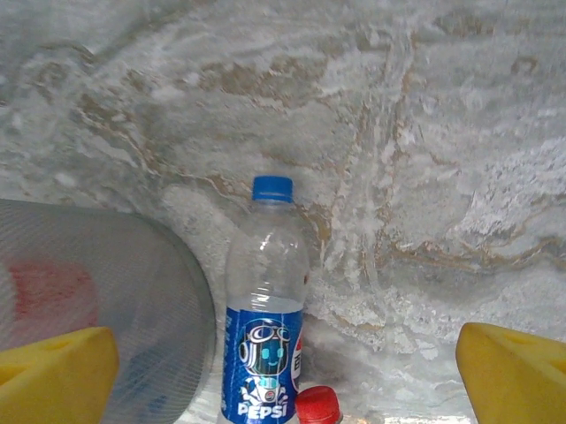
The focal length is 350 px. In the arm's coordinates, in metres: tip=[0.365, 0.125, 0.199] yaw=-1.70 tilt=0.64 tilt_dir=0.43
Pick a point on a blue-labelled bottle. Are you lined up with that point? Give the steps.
Blue-labelled bottle: at (265, 318)
Going straight down, the gripper lands at: (374, 277)
Gap right in the image ≈ -0.067 m
Gap up in the image ≈ -0.023 m
Image right, in the arm's axes = (cos(yaw), sin(yaw)) = (cos(-1.70), sin(-1.70)) = (-0.129, -0.992)
Image up, in the arm's axes = (-sin(yaw), cos(yaw)) = (0.992, -0.129)
Move = gap right × image right + gap up × image up = -0.067 × (-0.129, -0.992) + (-0.023) × (0.992, -0.129) = (-0.014, 0.069) m
New position = tip + move = (0.365, 0.125) + (-0.014, 0.069) = (0.351, 0.194) m
Distance to move = √((-0.014)² + 0.069²) = 0.070 m
Lined up (within 0.02 m)? 0.070 ≥ 0.02, so no
